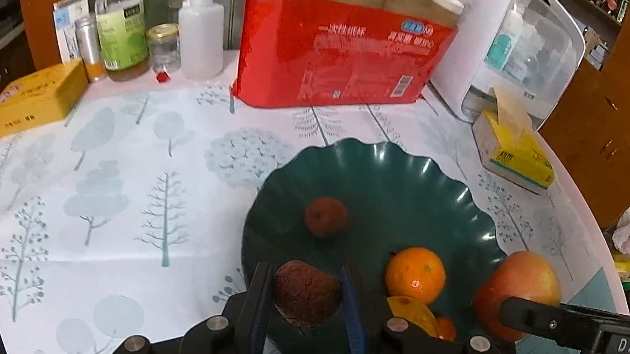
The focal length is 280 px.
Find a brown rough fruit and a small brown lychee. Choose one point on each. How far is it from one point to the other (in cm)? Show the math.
Brown rough fruit: pixel (307, 292), depth ≈ 10.6 cm
Small brown lychee: pixel (326, 217), depth ≈ 20.6 cm
Offset across the image ≈ 2.9 cm
Depth offset = 20.6 - 10.6 = 10.0 cm
Straight-line distance = √(offset across the image² + depth offset²) = √(2.9² + 10.0²) = 10.4 cm
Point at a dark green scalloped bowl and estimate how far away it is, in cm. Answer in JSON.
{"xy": [394, 176], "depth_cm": 26.8}
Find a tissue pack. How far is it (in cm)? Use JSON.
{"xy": [515, 149], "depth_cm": 29.8}
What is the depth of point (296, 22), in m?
0.221
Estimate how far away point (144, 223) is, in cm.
20.6
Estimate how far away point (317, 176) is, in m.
0.246
